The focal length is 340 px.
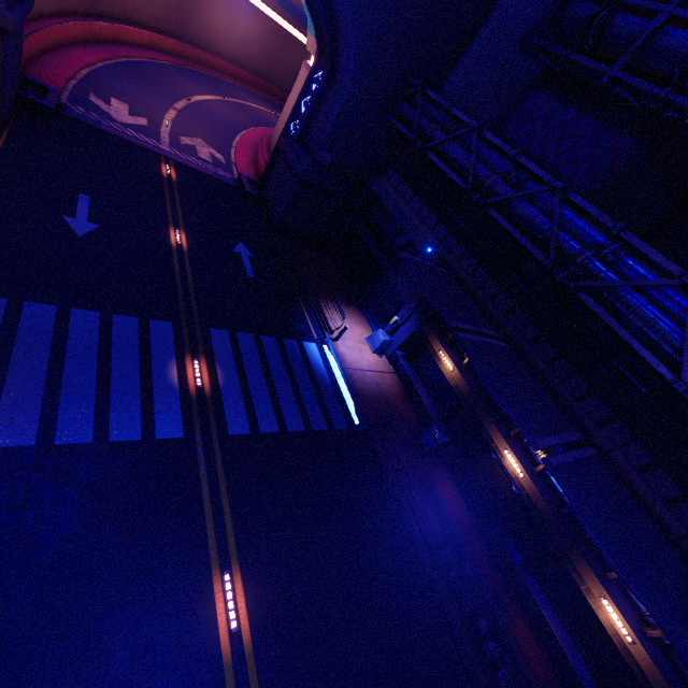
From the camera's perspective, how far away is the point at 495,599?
12.0m

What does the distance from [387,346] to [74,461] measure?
45.5 ft

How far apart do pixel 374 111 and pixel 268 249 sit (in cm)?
967

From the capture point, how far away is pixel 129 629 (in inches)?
265

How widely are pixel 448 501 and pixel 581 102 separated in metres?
18.9

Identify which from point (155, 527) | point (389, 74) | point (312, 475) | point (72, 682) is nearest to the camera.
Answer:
point (72, 682)

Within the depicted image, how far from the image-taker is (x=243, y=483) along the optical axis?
32.6 feet

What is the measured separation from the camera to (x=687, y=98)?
39.6 feet

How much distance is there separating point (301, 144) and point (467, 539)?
22524 millimetres

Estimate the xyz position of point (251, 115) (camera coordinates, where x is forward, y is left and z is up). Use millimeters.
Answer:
(37281, 10078, 24757)

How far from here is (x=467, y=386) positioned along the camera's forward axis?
590 inches

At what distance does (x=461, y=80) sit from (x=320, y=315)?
580 inches

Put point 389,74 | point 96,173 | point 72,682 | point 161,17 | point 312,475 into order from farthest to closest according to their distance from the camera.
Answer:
point 161,17, point 389,74, point 96,173, point 312,475, point 72,682

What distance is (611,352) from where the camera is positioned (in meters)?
12.3

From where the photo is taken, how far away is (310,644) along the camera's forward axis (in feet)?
27.1

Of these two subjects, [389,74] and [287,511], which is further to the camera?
[389,74]

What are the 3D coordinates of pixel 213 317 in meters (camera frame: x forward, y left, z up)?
(13.70, 5.20, 1.05)

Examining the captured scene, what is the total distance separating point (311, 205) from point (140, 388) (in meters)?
15.8

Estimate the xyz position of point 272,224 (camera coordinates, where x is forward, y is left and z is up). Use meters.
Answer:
(21.97, 4.57, 7.65)

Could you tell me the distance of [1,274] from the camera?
10000 mm

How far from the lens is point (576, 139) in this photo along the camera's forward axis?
15969 mm
